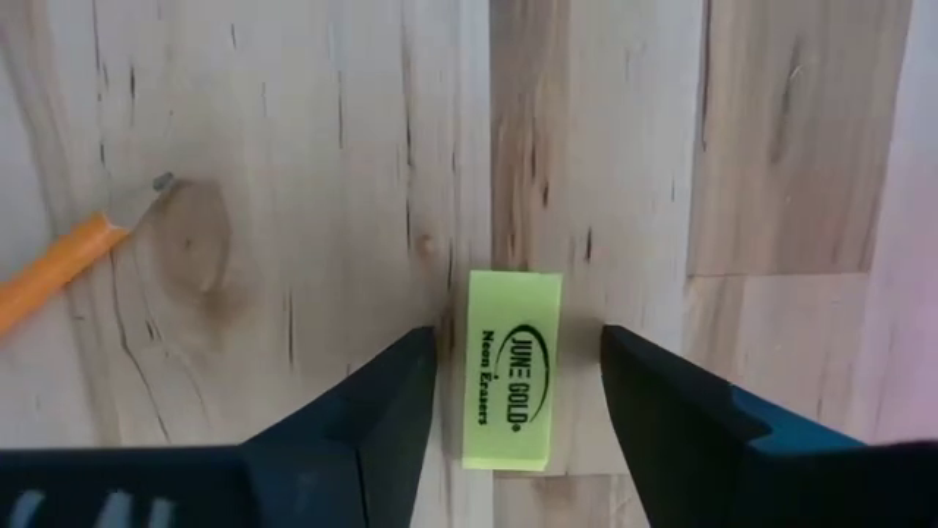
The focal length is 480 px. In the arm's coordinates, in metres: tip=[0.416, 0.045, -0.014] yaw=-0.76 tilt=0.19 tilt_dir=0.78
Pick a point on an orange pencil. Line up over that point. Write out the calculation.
Orange pencil: at (65, 264)
Going straight down, the gripper lands at: (522, 346)
Offset right in the image ≈ -0.091 m
Offset up in the image ≈ 0.021 m
Image right, in the arm's axes = (cos(yaw), sin(yaw)) = (cos(-0.76), sin(-0.76)) = (0.725, -0.689)
Image up, in the arm's axes = (-sin(yaw), cos(yaw)) = (0.689, 0.725)
Move = offset right · image right + offset up · image up = -0.091 · (0.725, -0.689) + 0.021 · (0.689, 0.725) = (-0.052, 0.078) m
Goal = tip + move = (0.416, 0.045) + (-0.052, 0.078) = (0.364, 0.123) m
Length of the move = √((-0.052)² + 0.078²) = 0.094 m
Already lined up (within 0.02 m)? 0.094 ≥ 0.02, so no
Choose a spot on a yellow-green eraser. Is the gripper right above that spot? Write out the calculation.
Yellow-green eraser: at (512, 371)
Going straight down, the gripper lands at: (522, 346)
Offset right in the image ≈ -0.004 m
Offset up in the image ≈ -0.001 m
Image right, in the arm's axes = (cos(yaw), sin(yaw)) = (cos(-0.76), sin(-0.76)) = (0.725, -0.689)
Image up, in the arm's axes = (-sin(yaw), cos(yaw)) = (0.689, 0.725)
Move = offset right · image right + offset up · image up = -0.004 · (0.725, -0.689) + (-0.001) · (0.689, 0.725) = (-0.004, 0.002) m
Goal = tip + move = (0.416, 0.045) + (-0.004, 0.002) = (0.412, 0.047) m
Length of the move = √((-0.004)² + 0.002²) = 0.004 m
Lined up (within 0.02 m)? 0.004 < 0.02, so yes
